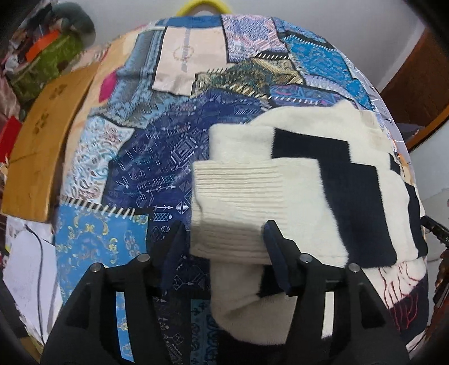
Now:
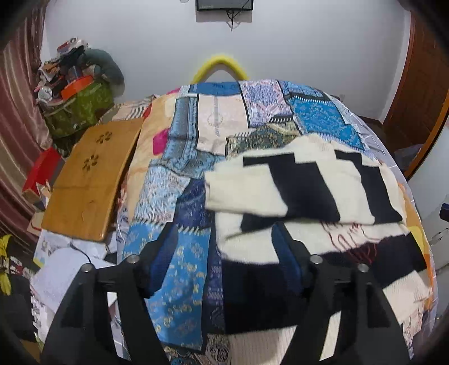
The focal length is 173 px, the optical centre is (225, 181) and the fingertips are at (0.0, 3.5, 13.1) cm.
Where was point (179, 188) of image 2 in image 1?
[114, 145]
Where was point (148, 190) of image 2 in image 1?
[76, 153]
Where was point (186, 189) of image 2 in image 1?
[124, 146]
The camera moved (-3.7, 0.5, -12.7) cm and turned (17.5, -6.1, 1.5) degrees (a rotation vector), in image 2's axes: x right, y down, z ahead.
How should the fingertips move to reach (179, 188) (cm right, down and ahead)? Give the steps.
Same point in image 1: (114, 145)
Lens distortion: too large to triangulate
Depth by eye ≈ 34.7 cm
Right of the camera ≈ -9.4 cm
Down from the camera ≈ 1.5 cm
From the fingertips = (right, down, depth) - fingertips = (-9.4, 1.5, 34.7) - (0.0, 3.5, 13.1) = (-9.4, -2.0, 21.6) cm
Between the fingers? no
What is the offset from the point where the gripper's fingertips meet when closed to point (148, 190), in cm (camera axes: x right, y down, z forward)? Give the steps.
Same point in image 1: (76, 153)
Lens distortion: too large to triangulate
Depth by eye ≈ 32.4 cm
Right of the camera ≈ -15.3 cm
Down from the camera ≈ 1.9 cm
From the fingertips = (right, down, depth) - fingertips = (-15.3, 1.9, 32.4) - (0.0, 3.5, 13.1) = (-15.3, -1.6, 19.3) cm
Between the fingers? no
